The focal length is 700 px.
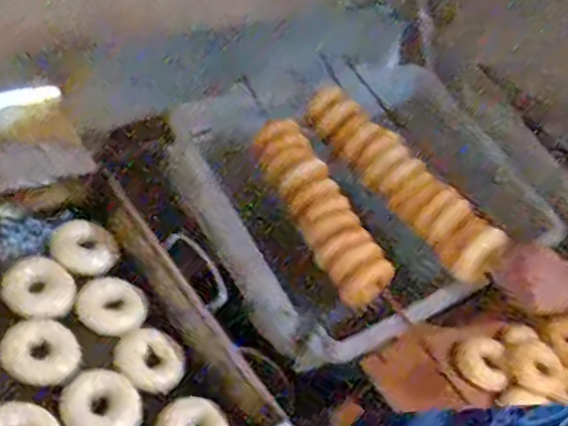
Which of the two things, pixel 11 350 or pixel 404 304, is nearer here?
pixel 11 350

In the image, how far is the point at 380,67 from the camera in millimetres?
1075

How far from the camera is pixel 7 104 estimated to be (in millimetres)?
992

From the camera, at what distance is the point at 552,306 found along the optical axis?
1.162 metres

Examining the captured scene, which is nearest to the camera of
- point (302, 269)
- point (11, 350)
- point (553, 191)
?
point (11, 350)

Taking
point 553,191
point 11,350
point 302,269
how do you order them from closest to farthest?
point 11,350, point 553,191, point 302,269

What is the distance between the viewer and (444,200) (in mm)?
1153

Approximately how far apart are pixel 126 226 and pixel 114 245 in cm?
3.8

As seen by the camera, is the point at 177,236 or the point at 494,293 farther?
the point at 494,293

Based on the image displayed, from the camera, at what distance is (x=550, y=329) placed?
3.954 ft

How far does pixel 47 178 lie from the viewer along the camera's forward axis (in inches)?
39.54

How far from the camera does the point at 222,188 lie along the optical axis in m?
1.114

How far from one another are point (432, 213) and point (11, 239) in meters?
0.672

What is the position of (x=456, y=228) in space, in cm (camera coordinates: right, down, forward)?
(29.1, 2.6, 118.3)

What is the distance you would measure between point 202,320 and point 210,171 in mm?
268

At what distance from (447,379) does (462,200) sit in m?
0.287

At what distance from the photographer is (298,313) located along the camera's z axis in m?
1.010

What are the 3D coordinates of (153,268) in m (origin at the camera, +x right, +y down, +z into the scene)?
(-0.189, 0.081, 1.004)

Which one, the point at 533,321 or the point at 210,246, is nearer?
the point at 210,246

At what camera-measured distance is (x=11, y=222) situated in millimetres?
994

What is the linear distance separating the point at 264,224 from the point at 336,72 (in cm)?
26.5

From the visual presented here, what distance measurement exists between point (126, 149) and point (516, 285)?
675 millimetres

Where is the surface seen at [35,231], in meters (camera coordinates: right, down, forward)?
(-0.363, 0.027, 1.009)
